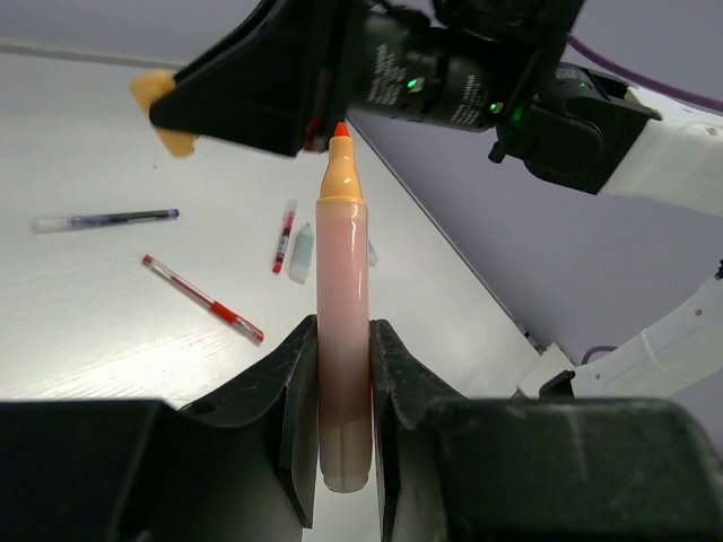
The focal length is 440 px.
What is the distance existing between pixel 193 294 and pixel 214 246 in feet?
0.252

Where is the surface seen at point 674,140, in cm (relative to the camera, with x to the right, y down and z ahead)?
(19.0, -8.4, 26.8)

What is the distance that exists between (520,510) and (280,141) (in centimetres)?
24.4

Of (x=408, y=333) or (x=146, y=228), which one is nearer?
(x=146, y=228)

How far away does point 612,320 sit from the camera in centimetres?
74.8

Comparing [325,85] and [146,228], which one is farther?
[146,228]

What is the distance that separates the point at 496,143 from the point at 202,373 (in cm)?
32.9

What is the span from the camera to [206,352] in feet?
1.428

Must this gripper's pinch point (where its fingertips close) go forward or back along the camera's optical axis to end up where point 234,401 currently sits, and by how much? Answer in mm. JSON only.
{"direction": "back", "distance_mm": 71}

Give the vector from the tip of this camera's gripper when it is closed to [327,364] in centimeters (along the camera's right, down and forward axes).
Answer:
(-0.3, 0.4, -4.7)

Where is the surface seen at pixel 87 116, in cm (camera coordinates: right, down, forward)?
(-33.0, -19.1, 52.1)

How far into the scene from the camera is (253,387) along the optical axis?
0.283ft

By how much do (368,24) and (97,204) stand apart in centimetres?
37.3

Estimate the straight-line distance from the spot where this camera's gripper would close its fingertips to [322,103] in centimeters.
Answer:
14.2

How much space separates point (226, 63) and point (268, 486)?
0.222 metres

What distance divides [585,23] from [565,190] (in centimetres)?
25.1

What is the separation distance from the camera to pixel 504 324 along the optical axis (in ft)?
2.545

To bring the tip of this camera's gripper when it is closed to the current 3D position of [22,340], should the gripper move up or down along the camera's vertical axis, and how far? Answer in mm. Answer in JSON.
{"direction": "down", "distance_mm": 35}

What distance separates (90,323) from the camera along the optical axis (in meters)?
0.389

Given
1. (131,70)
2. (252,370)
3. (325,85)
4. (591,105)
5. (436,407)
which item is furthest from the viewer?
(131,70)

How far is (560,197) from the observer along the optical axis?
0.751 meters

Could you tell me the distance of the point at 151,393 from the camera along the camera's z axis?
1.262ft

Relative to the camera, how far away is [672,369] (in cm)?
41.3

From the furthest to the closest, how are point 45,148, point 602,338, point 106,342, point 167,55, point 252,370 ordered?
point 602,338, point 167,55, point 45,148, point 106,342, point 252,370

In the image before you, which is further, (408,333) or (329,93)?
(408,333)

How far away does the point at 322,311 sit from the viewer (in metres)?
0.123

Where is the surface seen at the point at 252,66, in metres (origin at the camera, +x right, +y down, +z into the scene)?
(-0.057, -0.108, 0.225)
